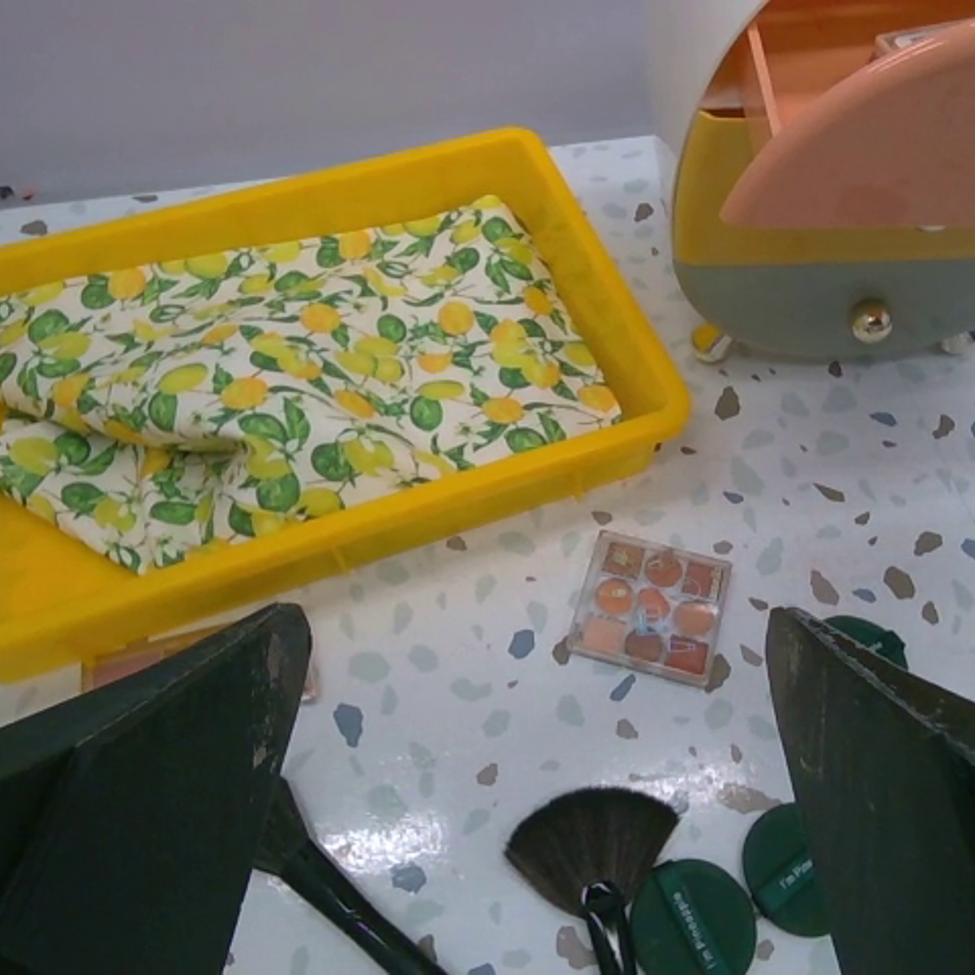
Which way should the small square palette @ 653,606 slide to get closer to the centre of the photo, right or left?
Answer: left
Turn this photo 90° to the right: does the thin brush @ 334,904 end up above or below the fan brush @ 594,843?
Answer: above
Cutting away the image from the bottom up, is the thin brush @ 334,904 gone before the small square palette @ 653,606?
Answer: yes
Seen from the wrist camera, if a straight sideways move brings the gripper against the thin brush @ 334,904, which side of the thin brush @ 334,904, right or left, gets touched?
Answer: right
